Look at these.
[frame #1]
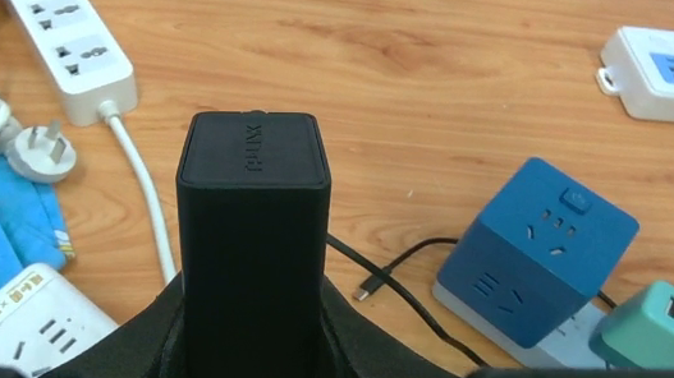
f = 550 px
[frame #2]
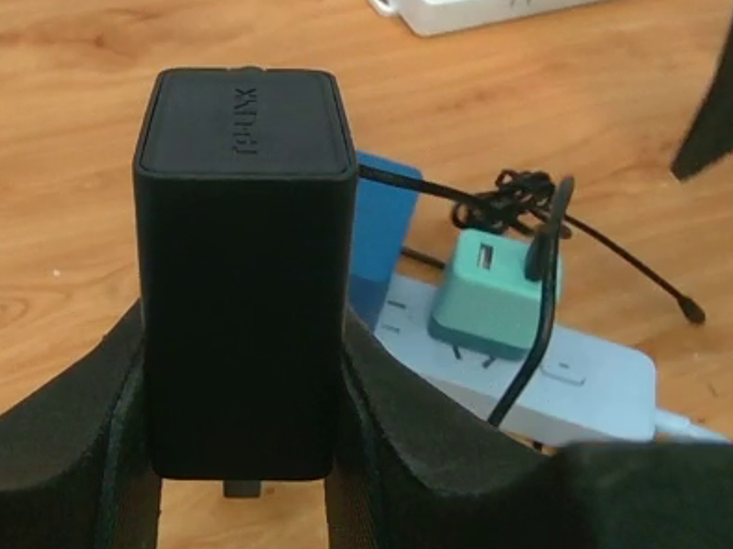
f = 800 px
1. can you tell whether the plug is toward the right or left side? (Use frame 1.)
Left.
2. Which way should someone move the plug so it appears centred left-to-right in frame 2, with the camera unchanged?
Left.
